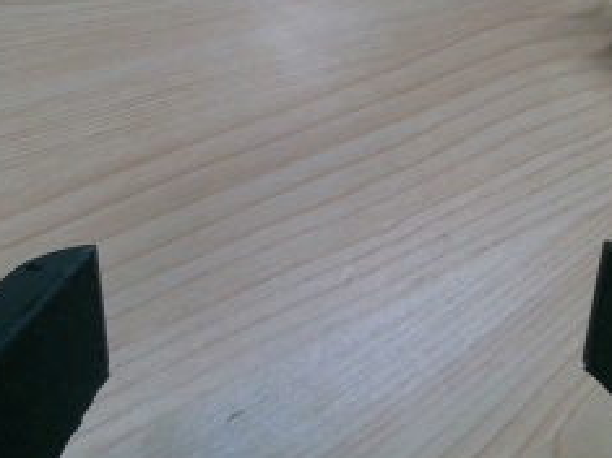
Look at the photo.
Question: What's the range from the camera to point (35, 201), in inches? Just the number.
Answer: 6.4

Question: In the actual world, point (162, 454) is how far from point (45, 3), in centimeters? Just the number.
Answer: 17.4

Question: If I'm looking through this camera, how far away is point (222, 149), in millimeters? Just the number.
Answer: 180

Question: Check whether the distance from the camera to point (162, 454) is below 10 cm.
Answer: no

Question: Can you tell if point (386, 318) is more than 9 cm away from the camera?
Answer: yes

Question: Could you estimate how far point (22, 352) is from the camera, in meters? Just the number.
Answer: 0.066

